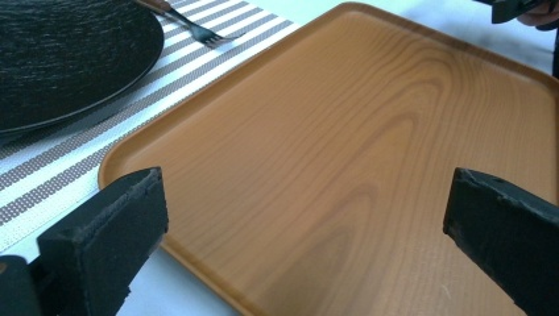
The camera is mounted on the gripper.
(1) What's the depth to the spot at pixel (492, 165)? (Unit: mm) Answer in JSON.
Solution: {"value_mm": 224}
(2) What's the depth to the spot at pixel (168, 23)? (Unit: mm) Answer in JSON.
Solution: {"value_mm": 307}
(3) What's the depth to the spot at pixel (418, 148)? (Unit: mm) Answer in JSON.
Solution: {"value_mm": 226}
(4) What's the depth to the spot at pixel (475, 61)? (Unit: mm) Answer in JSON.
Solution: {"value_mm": 330}
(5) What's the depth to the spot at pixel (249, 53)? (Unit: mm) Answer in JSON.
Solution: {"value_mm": 290}
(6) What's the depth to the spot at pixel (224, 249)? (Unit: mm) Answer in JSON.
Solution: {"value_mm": 156}
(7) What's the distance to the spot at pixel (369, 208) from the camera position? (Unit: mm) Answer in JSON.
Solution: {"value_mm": 184}
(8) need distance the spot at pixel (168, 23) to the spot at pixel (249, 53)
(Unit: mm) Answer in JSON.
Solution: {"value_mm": 100}
